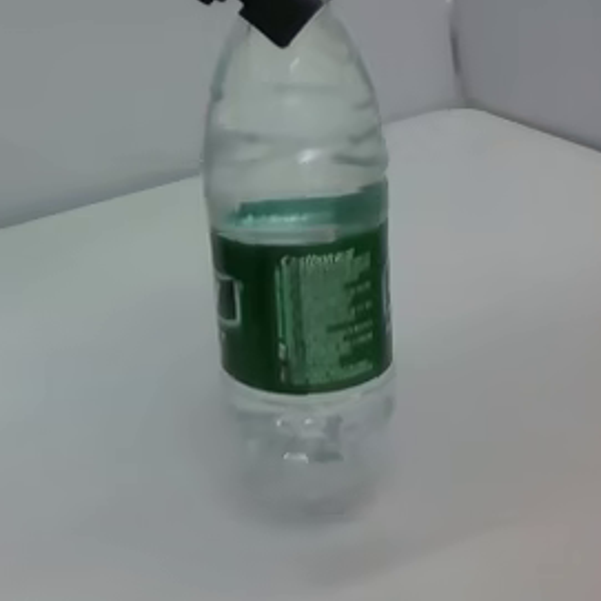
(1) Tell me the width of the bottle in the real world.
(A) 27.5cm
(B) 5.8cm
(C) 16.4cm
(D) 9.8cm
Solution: B
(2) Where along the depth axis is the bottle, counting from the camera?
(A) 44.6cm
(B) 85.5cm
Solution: A
